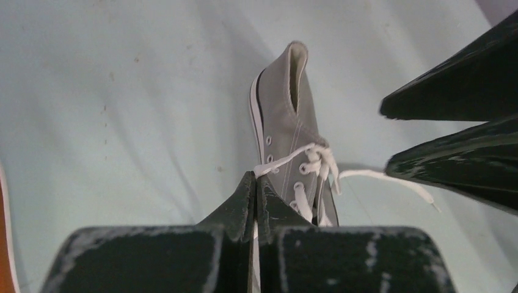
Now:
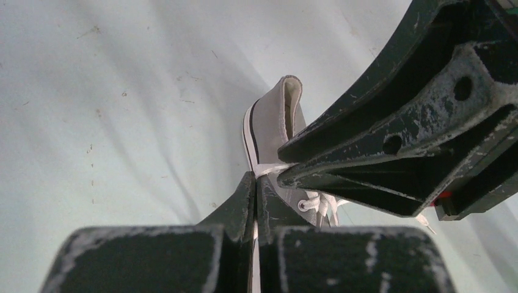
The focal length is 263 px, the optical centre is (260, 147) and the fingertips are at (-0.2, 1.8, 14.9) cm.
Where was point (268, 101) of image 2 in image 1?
[274, 71]
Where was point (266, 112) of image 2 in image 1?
[271, 82]
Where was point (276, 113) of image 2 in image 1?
[281, 82]
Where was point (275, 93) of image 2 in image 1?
[281, 61]
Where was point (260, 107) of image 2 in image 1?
[266, 77]
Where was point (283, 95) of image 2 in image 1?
[288, 63]
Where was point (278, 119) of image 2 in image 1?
[283, 89]
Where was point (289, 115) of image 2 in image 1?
[294, 83]
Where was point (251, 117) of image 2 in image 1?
[258, 88]
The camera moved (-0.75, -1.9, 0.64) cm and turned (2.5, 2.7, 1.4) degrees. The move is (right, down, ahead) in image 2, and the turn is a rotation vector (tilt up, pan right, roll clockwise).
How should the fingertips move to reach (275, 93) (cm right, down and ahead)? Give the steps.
Same point in image 1: (281, 61)
Lens distortion: small
Without the rotation = (281, 61) rotated by (-2.5, -2.7, -1.4) degrees = (266, 73)
Shift in y = 73 - 93 = -20 px
Pixels from centre = 73 - 147 = -74 px
Depth = (focal length * move down - pixels from centre * move ahead) / shift = (263 * (-1.9) - (-74) * 0.64) / (-20) = (-499.7 - (-47.36)) / (-20) = -452.34 / (-20) = 22.6 cm
Right of the camera = (x - centre x) * depth / focal length = (275 - 260) * 22.6 / 263 = 1.3 cm
Down from the camera = (y - centre y) * depth / focal length = (93 - 147) * 22.6 / 263 = -4.6 cm
Offset = (right, down, depth) - fingertips = (1.3, -4.6, 22.6) - (-0.2, 1.8, 14.9) = (1.5, -6.4, 7.7) cm
Between the fingers? no
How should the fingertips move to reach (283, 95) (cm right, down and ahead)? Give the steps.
Same point in image 1: (288, 63)
Lens distortion: small
Without the rotation = (288, 63) rotated by (-2.5, -2.7, -1.4) degrees = (273, 75)
Shift in y = 75 - 95 = -20 px
Pixels from centre = 75 - 147 = -72 px
Depth = (focal length * move down - pixels from centre * move ahead) / shift = (263 * (-1.9) - (-72) * 0.64) / (-20) = (-499.7 - (-46.08)) / (-20) = -453.62 / (-20) = 22.7 cm
Right of the camera = (x - centre x) * depth / focal length = (283 - 260) * 22.7 / 263 = 2.0 cm
Down from the camera = (y - centre y) * depth / focal length = (95 - 147) * 22.7 / 263 = -4.5 cm
Offset = (right, down, depth) - fingertips = (2.0, -4.5, 22.7) - (-0.2, 1.8, 14.9) = (2.2, -6.3, 7.8) cm
Between the fingers? no
